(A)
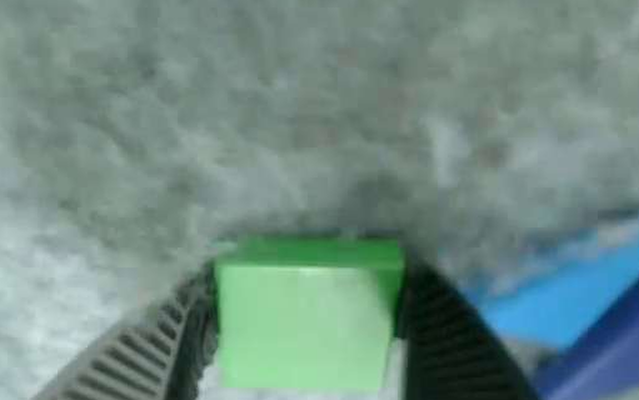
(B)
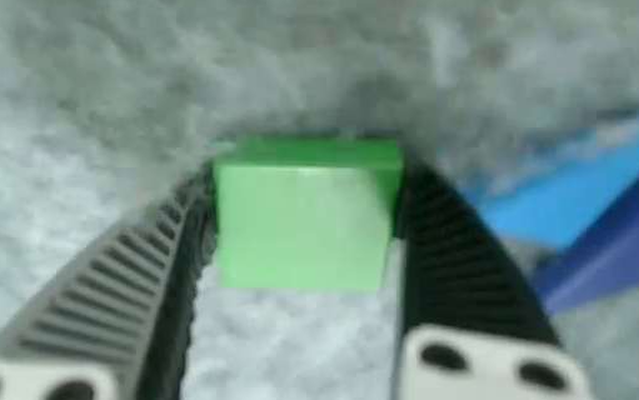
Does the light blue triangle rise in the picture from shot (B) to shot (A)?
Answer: no
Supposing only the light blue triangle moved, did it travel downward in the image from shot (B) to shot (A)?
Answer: yes
